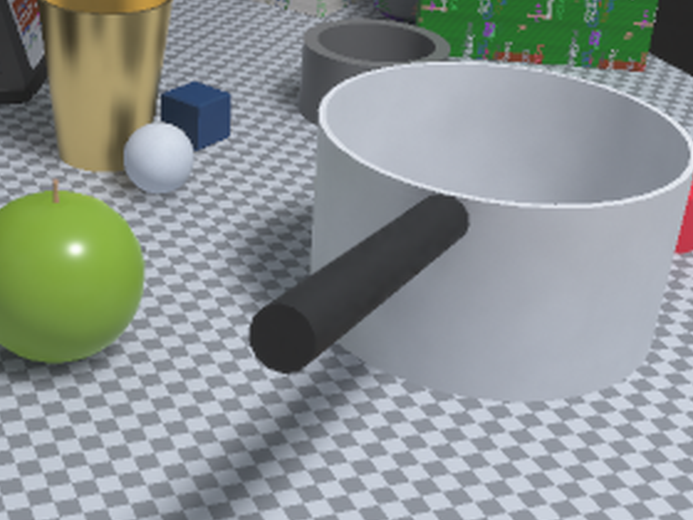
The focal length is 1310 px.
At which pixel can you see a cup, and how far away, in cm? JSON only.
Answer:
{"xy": [102, 63], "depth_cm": 71.0}

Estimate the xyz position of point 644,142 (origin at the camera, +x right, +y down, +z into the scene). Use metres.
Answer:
(0.143, -0.058, 0.651)

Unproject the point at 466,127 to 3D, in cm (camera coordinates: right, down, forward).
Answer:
(6.3, -7.0, 69.7)

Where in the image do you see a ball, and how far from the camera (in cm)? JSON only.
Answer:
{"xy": [159, 157], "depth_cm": 70.7}

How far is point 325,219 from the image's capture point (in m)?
0.599

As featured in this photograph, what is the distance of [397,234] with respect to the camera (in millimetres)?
476

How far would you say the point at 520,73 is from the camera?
2.237ft

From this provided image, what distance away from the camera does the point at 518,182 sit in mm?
707

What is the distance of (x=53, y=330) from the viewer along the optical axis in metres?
0.538

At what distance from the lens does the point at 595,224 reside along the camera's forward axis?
545mm

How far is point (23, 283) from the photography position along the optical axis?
0.531 metres

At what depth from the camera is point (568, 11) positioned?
956 mm

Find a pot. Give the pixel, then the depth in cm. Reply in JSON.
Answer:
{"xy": [506, 263], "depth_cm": 54.8}
